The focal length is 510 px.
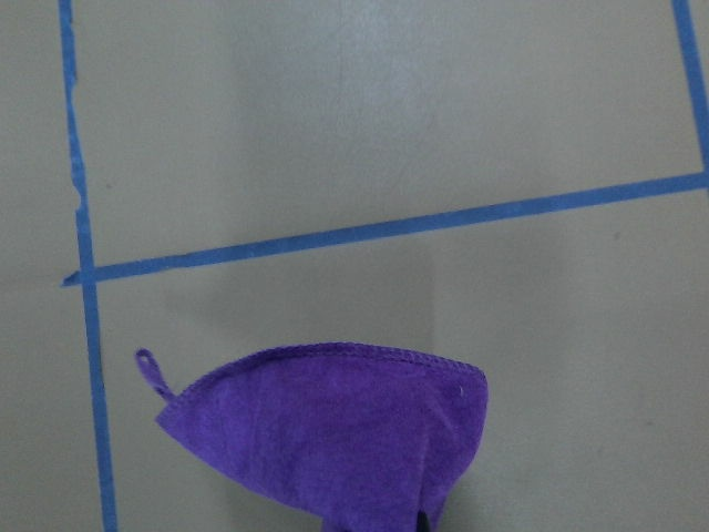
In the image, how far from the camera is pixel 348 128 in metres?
0.333

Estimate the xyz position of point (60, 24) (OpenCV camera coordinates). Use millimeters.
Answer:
(-206, -167, 356)

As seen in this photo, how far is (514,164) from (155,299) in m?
0.247

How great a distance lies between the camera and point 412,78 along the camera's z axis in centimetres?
33.1

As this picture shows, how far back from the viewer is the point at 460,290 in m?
0.320

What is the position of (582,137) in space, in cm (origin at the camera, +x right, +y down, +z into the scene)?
(14.1, -7.9, 31.9)

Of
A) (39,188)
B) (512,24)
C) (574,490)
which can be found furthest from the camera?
(39,188)

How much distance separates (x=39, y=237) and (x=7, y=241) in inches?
0.93

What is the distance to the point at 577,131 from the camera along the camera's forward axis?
1.049 ft

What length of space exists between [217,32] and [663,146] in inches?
11.65

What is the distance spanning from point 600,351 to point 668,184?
4.35 inches

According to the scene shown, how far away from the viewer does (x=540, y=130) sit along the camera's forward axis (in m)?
0.322

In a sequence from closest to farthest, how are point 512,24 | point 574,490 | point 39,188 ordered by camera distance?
point 574,490
point 512,24
point 39,188

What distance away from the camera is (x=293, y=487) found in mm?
270

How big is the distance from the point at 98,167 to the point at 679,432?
1.328 ft

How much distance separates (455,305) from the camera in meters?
0.319

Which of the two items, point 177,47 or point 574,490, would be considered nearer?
point 574,490

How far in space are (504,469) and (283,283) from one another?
0.585ft

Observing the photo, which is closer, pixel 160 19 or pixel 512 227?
pixel 512 227

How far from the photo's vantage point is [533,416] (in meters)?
0.311

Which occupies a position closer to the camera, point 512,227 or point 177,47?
point 512,227

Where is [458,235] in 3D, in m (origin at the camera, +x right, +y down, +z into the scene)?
(0.064, -0.018, 0.322)

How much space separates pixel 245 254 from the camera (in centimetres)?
33.4
